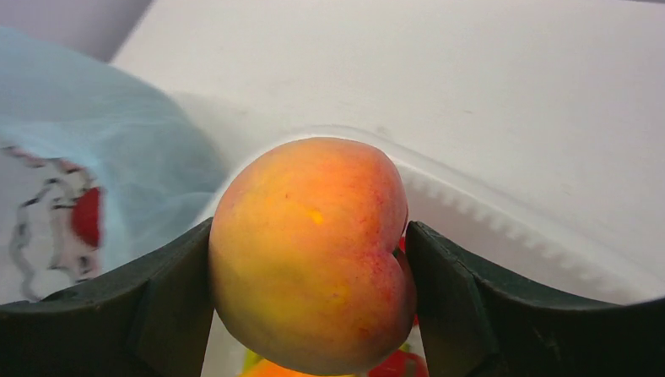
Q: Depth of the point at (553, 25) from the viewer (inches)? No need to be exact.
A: around 18 inches
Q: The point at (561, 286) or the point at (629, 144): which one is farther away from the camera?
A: the point at (629, 144)
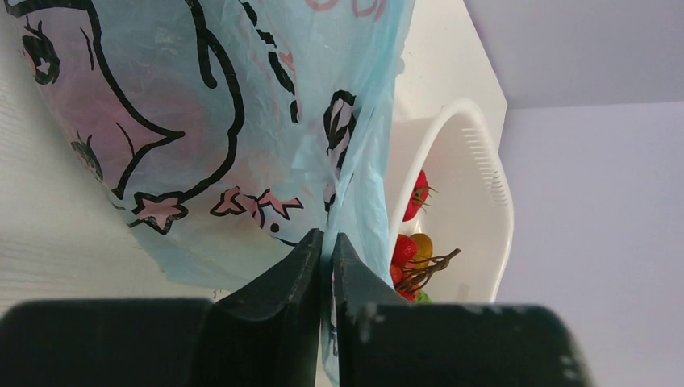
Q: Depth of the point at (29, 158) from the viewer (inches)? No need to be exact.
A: around 8 inches
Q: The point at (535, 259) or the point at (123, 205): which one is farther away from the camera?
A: the point at (535, 259)
